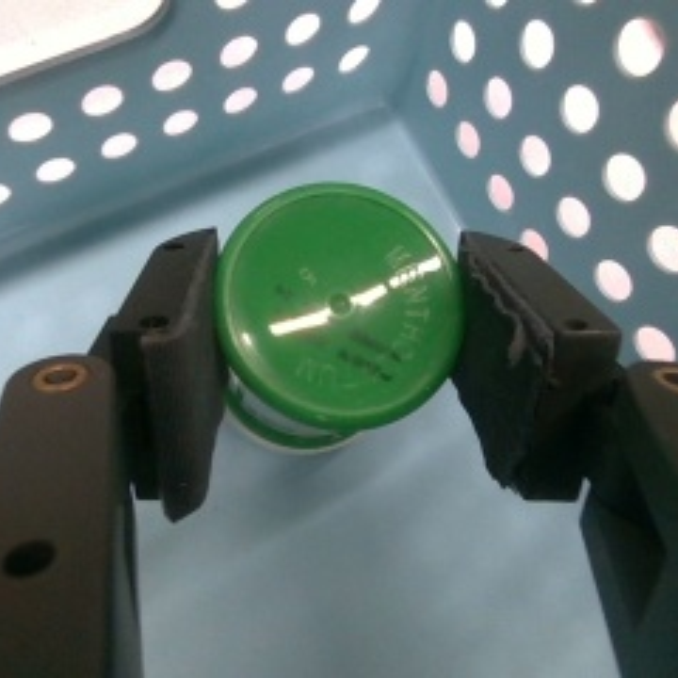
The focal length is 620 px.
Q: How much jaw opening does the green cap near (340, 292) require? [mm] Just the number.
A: 36
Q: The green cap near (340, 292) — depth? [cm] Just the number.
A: 8.7
